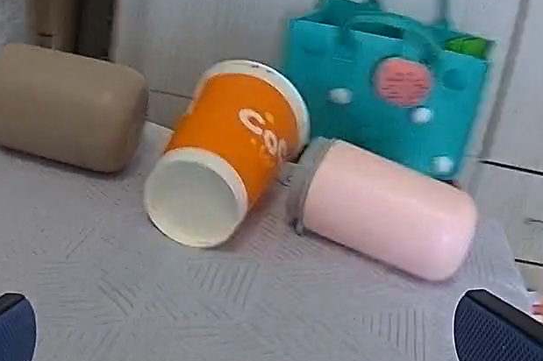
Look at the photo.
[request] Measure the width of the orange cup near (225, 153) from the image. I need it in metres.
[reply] About 0.070 m.
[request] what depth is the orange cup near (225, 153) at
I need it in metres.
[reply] About 0.378 m.
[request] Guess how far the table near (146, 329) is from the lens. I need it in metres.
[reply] About 0.307 m.
